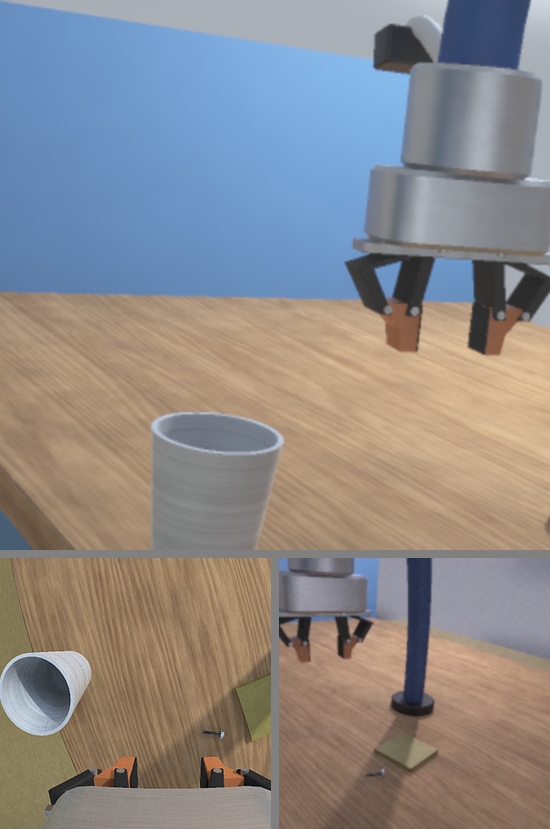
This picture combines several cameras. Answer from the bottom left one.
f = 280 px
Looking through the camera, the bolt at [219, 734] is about 31.8 centimeters away.
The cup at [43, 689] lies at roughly 29.6 centimeters from the camera.
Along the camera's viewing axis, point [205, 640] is 29.7 centimeters out.
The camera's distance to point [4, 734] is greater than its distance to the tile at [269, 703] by 107.4 centimeters.
